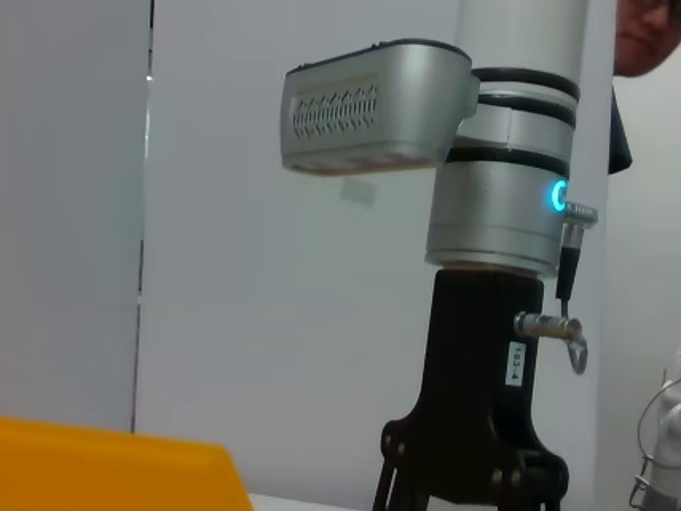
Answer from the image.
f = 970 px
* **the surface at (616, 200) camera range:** 2.472 m
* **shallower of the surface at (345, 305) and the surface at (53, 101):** the surface at (53, 101)
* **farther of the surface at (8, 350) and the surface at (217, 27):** the surface at (217, 27)
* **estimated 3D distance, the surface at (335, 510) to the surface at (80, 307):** 0.264 m
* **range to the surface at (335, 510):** 0.795 m
